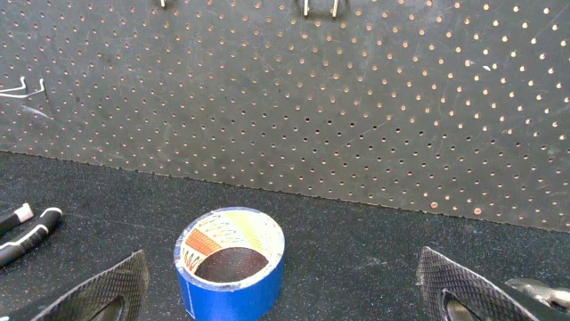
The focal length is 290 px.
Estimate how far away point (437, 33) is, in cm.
27.8
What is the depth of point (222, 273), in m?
0.27
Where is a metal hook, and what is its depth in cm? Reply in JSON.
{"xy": [22, 78], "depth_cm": 38.3}
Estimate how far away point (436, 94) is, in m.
0.30
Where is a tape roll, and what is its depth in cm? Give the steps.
Location: (228, 291)
Edges: (175, 263), (282, 263)
Span in the image = 282 - 175 = 107 px
Actual span ~ 8.1 cm
Distance from the camera = focal length * actual span / span in the image = 290 * 8.1 / 107 = 22.0 cm
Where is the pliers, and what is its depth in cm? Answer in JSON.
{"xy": [22, 243], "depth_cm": 27.5}
